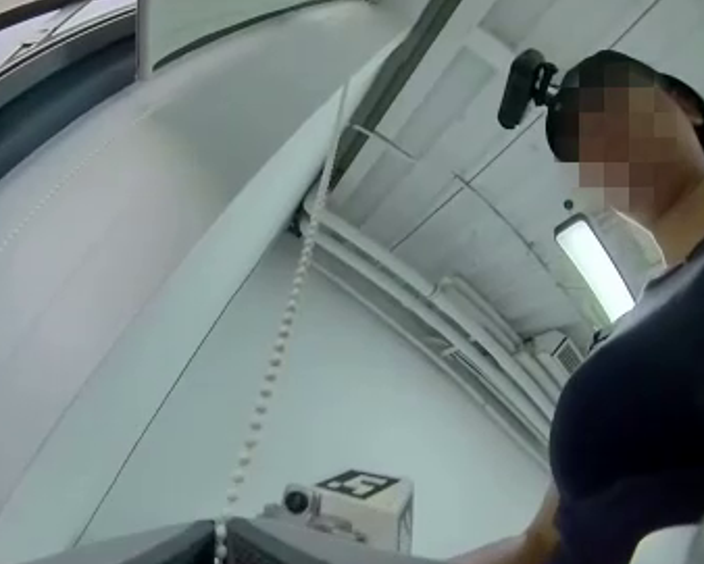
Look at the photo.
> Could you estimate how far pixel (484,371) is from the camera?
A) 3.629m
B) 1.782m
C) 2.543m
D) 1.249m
C
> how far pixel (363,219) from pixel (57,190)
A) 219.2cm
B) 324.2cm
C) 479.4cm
A
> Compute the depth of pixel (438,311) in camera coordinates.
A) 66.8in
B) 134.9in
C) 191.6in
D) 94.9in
D
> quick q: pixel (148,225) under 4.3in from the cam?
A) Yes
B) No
B
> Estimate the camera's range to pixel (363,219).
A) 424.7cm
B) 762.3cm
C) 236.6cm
C
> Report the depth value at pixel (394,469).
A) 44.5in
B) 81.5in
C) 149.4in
B
